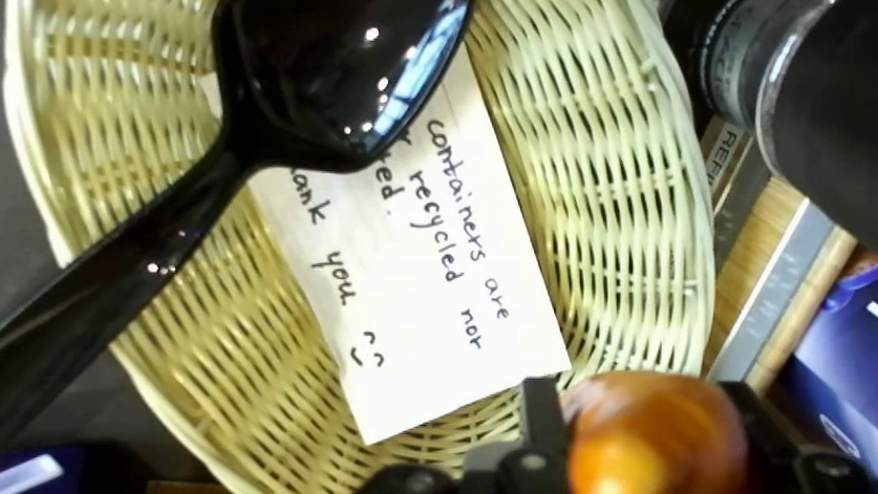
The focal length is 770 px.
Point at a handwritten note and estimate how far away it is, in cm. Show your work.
Location: (458, 287)
Edge pixels: (301, 289), (518, 205)
Apparent size = √((518 - 301)² + (289 - 205)²) = 233 px
Actual size ≈ 8.0 cm
Depth = focal length · actual size / apparent size = 770 · 8.0 / 233 = 26.4 cm
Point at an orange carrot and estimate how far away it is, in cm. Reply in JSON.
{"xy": [659, 450], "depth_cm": 11.8}
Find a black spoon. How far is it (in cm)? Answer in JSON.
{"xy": [343, 57], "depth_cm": 21.0}
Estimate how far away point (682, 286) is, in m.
0.238
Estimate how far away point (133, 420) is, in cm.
28.4
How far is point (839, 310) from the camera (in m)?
0.232
